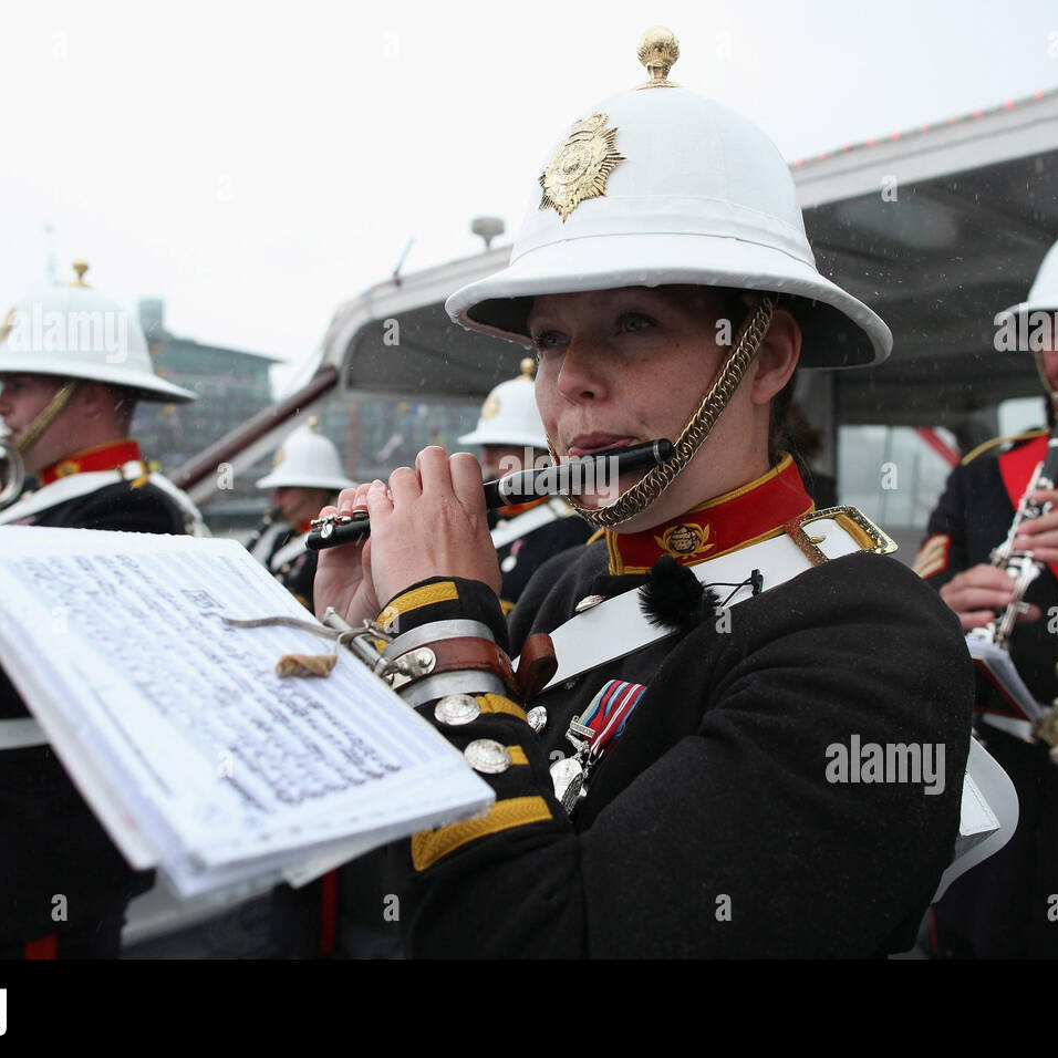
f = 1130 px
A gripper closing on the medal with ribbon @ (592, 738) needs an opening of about 31 millimetres.
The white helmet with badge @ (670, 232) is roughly 284 millimetres across.
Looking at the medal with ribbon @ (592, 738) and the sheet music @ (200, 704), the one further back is the medal with ribbon.
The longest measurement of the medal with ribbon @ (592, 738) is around 91 millimetres.
